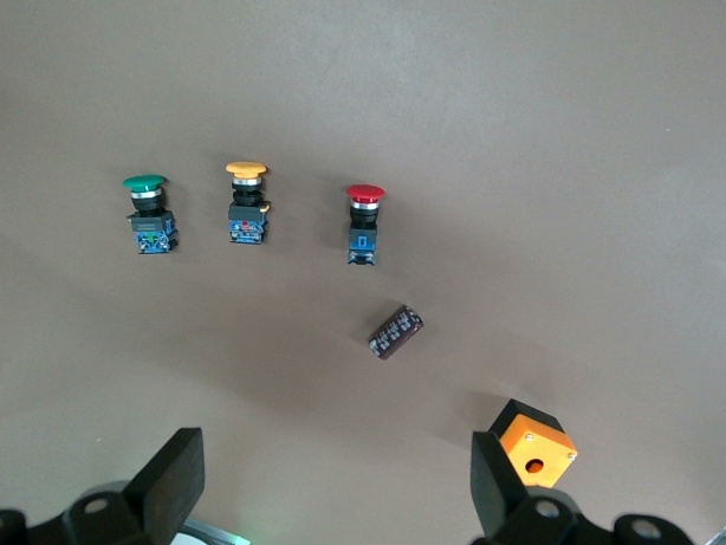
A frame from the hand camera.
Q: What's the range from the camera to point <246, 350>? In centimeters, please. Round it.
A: ~55 centimeters
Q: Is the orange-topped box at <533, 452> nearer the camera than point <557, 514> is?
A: no
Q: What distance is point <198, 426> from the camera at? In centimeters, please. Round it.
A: ~59 centimeters
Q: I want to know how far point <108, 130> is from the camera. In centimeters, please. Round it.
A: ~47 centimeters
